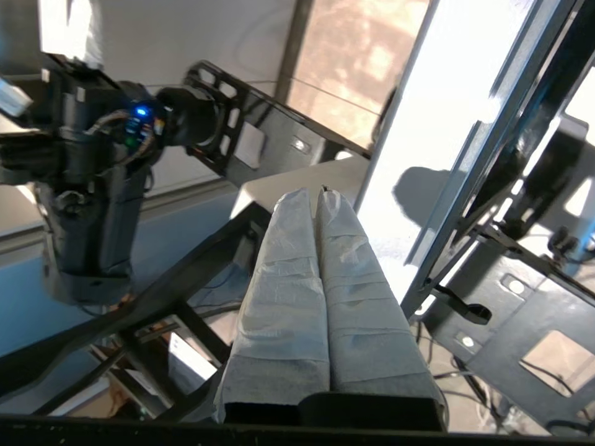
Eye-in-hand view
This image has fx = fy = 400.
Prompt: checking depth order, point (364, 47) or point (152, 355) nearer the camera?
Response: point (152, 355)

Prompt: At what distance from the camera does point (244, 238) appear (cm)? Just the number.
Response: 31.1

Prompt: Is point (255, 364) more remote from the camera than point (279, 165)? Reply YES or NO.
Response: NO

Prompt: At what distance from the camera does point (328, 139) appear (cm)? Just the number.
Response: 49.1

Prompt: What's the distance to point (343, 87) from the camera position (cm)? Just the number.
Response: 120.7

